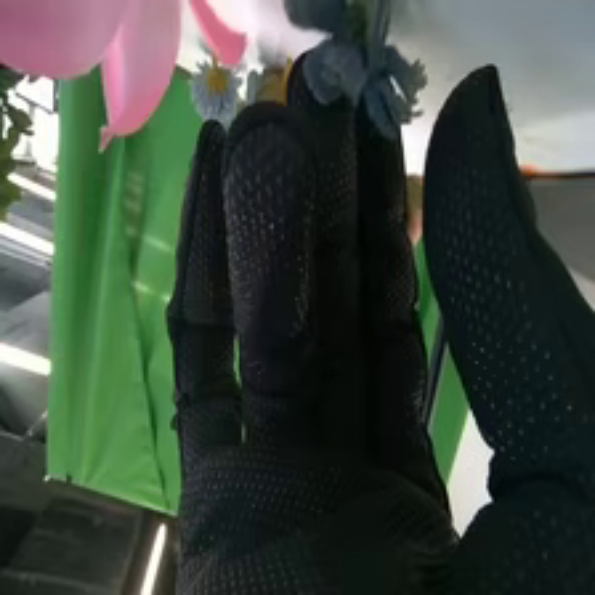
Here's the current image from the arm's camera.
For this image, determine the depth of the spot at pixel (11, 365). about 223.5 centimeters
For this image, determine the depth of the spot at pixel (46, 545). about 185.8 centimeters
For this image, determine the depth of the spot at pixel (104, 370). about 123.7 centimeters
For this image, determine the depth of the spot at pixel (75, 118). about 106.3 centimeters
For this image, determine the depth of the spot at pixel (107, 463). about 128.9 centimeters
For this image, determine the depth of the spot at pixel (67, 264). about 112.0 centimeters
